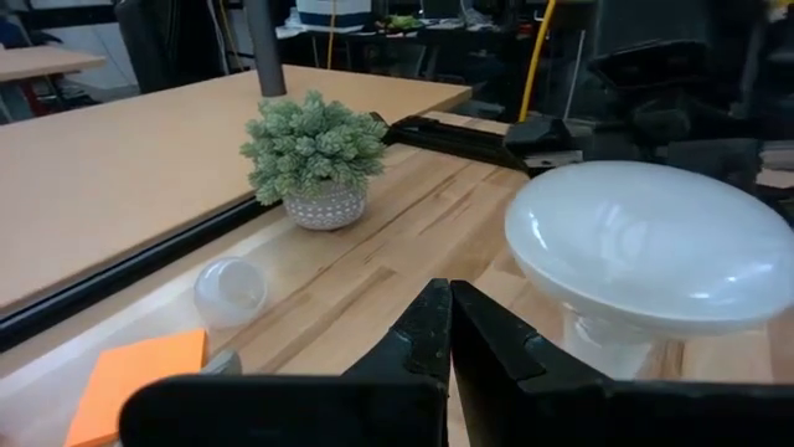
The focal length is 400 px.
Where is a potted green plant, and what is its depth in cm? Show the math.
Position in the image: (315, 147)
Edges: (247, 131), (367, 184)
Apparent size = sqrt((367 - 247)^2 + (184 - 131)^2) = 131 px
Physical size ≈ 12.6 cm
Depth = focal length * physical size / apparent size = 400 * 12.6 / 131 = 38.5 cm
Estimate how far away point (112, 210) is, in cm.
51.4
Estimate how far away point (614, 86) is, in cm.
20.1
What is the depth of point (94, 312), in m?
0.350
